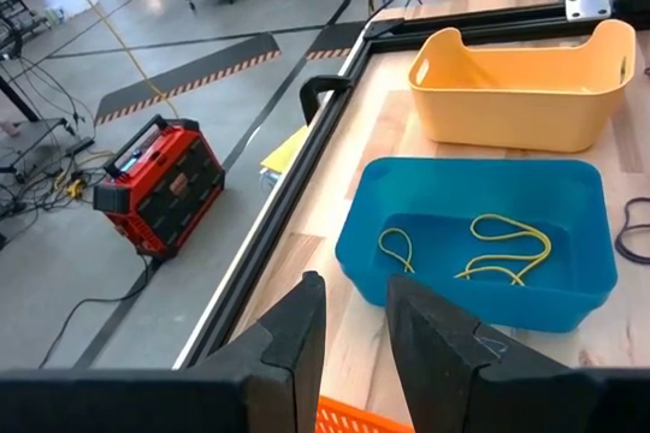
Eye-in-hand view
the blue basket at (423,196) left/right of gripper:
right
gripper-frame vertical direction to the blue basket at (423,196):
down
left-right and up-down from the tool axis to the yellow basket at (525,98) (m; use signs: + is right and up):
[+0.178, +0.039]
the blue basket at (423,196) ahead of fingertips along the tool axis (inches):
10.5
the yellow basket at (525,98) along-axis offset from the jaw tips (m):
0.281
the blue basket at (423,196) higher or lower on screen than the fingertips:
higher
